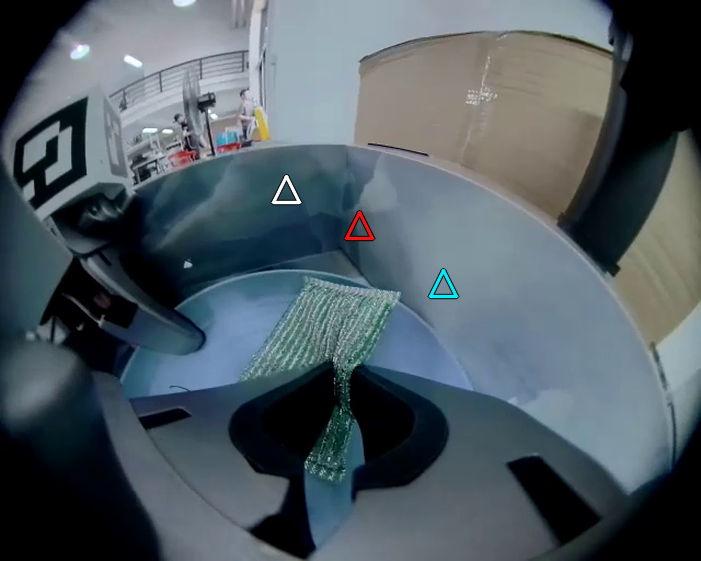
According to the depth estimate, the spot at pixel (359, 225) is 16.9 centimetres from the camera.
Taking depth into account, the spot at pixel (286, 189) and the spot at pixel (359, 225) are 8.3 centimetres apart.
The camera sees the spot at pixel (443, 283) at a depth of 9.9 centimetres.
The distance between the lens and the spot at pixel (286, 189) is 14.5 centimetres.
